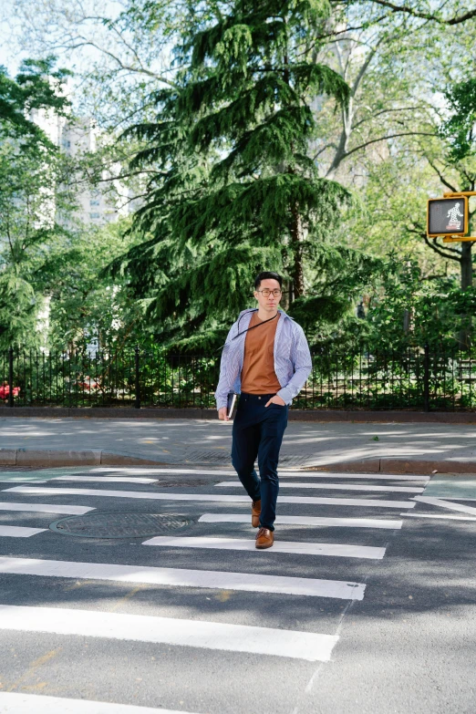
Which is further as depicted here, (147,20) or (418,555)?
(147,20)

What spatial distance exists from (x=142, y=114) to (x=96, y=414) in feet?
49.2

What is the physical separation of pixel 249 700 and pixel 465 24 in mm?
26547

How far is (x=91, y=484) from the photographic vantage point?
29.3ft

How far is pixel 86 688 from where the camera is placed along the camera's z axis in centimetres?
339

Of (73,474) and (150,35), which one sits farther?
(150,35)

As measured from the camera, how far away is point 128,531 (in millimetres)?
6426

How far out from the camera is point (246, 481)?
620cm

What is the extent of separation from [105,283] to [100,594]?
23452 millimetres

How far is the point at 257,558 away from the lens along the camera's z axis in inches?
218

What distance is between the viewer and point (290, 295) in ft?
57.0

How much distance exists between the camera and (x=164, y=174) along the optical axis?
81.4 ft

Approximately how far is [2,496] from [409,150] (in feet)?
90.8

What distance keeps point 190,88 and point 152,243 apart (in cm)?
673

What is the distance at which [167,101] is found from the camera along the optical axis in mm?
24078

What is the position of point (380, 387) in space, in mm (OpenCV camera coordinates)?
(2740, 578, 15094)

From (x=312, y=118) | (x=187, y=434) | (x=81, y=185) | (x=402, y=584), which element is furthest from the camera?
(x=81, y=185)

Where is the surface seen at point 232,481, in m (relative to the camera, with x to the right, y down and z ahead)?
(-0.06, 1.45, 9.09)

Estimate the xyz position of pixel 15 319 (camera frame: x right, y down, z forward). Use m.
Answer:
(-6.72, -1.13, 23.70)

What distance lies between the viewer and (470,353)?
14.7 m

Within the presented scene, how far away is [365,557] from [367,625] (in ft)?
4.62

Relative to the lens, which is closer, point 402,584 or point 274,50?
point 402,584

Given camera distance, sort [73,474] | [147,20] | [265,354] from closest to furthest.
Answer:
[265,354] → [73,474] → [147,20]
